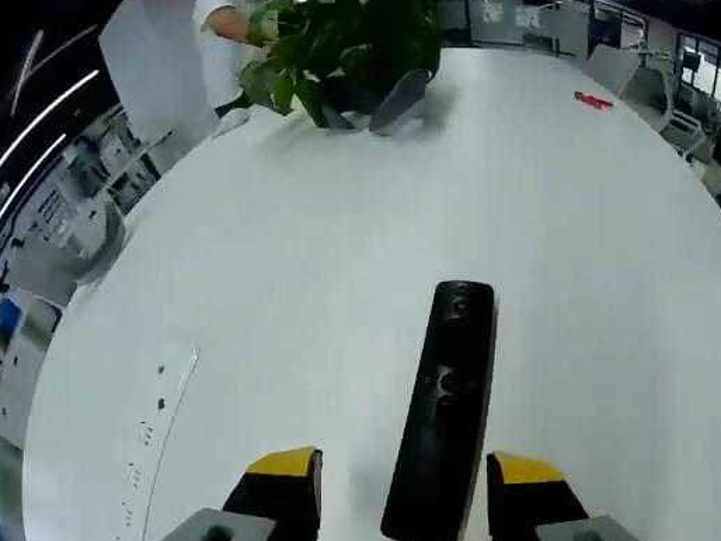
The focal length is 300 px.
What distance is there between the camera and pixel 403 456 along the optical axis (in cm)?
12.1

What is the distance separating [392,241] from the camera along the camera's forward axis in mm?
240

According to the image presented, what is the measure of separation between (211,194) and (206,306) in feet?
0.824

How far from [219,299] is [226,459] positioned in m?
0.142

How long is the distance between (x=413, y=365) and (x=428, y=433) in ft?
0.157

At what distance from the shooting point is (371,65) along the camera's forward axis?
35.1 cm

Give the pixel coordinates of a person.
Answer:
(240,16)

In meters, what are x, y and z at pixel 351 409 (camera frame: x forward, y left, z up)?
(0.158, 0.007, -0.080)

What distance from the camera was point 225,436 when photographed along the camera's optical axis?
16.4 cm

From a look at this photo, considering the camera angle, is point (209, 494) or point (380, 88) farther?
point (380, 88)

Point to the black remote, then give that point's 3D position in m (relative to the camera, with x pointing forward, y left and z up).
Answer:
(441, 409), at (0.131, -0.039, -0.069)

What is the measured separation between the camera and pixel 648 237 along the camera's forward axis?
0.581ft

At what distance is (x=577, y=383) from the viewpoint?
0.129m

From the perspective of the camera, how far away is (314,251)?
255 mm

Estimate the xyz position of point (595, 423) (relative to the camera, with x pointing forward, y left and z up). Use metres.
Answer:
(0.109, -0.129, -0.083)

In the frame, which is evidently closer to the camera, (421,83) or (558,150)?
(558,150)

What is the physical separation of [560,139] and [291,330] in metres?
0.405

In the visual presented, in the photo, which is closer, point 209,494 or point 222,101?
point 209,494

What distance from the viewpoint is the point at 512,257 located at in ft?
0.657

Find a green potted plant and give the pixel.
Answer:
(349, 44)
